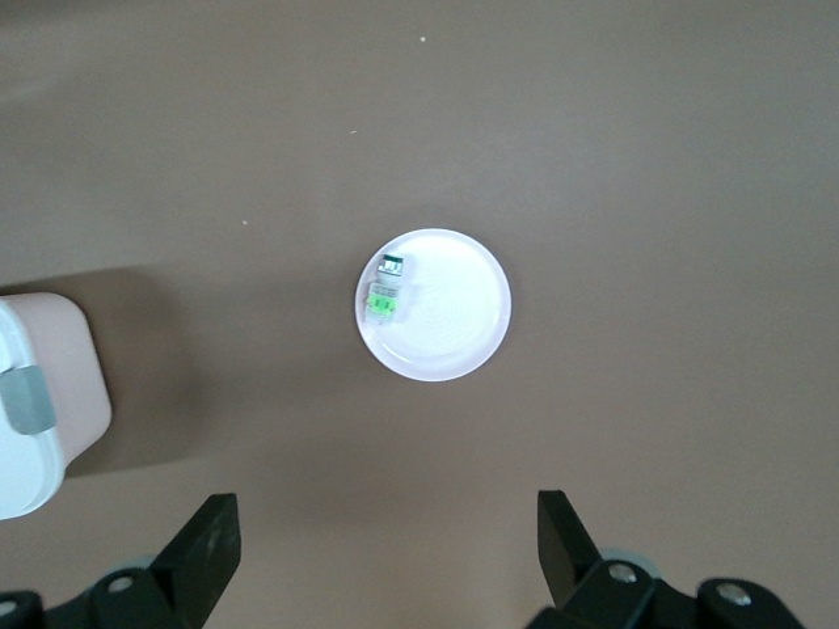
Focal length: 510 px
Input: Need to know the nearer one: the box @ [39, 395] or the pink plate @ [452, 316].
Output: box
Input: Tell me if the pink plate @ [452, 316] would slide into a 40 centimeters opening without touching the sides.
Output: yes
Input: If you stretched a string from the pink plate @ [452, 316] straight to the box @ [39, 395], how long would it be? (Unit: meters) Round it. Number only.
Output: 0.44
